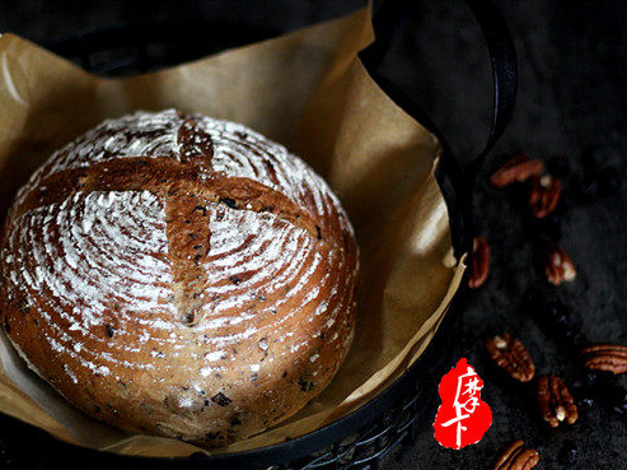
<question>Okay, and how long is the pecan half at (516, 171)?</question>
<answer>Around 3 cm long.</answer>
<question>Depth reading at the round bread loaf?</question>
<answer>The camera is 56 cm from the round bread loaf.</answer>
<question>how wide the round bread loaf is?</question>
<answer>17 cm</answer>
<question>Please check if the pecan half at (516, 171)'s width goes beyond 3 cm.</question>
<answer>No</answer>
